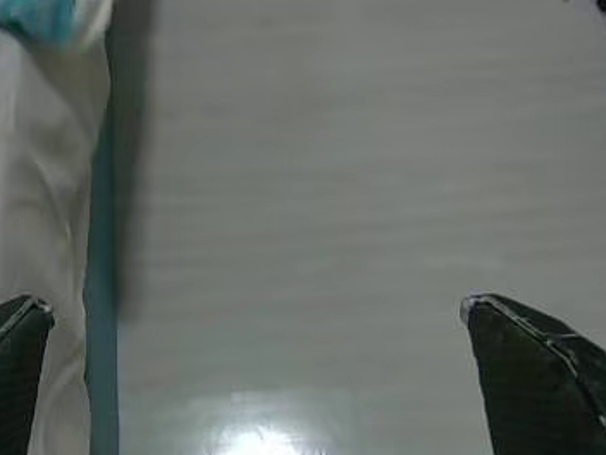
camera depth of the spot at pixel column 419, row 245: 39.7 inches
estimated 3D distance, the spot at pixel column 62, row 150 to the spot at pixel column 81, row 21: 4.5 inches
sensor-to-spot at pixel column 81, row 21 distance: 22.4 inches
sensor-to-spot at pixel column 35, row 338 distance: 4.0 inches
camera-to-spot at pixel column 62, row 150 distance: 24.1 inches
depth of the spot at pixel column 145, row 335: 35.9 inches
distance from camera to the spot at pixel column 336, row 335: 36.5 inches
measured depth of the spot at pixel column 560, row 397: 3.5 inches
